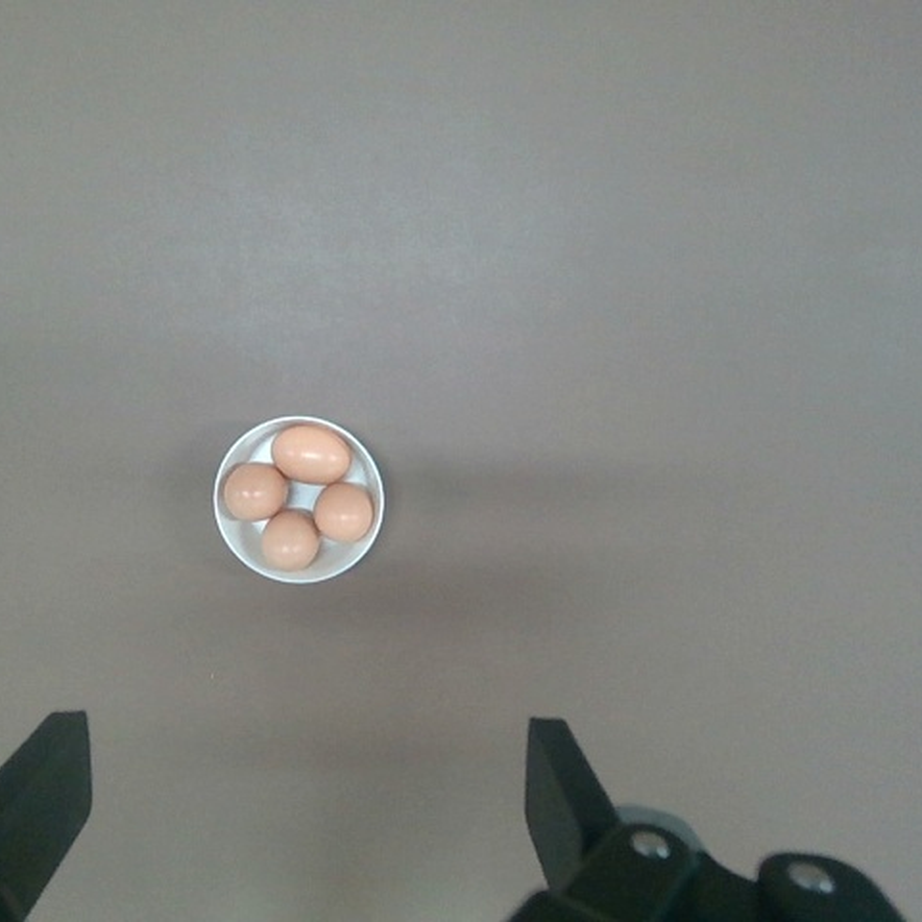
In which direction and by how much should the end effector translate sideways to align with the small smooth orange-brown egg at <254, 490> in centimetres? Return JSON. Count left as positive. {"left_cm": 6.2}
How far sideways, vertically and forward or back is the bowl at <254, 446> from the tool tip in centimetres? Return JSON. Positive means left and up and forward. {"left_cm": 6.6, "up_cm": 2.8, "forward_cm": 38.7}
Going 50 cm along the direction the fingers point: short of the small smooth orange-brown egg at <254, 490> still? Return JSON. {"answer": false}
